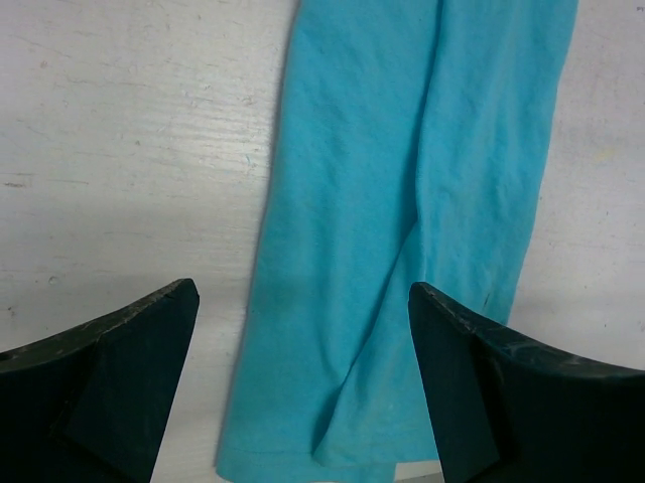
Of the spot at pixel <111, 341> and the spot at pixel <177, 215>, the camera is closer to the spot at pixel <111, 341>.
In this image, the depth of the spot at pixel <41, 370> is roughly 6.9 centimetres.
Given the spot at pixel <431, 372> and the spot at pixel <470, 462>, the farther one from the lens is the spot at pixel <431, 372>.
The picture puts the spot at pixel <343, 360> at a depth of 22.9 centimetres.
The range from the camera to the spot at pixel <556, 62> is 26.0 centimetres.
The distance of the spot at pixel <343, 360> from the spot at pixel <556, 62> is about 23.9 centimetres.
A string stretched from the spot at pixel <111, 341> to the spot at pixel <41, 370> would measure 2.2 centimetres.
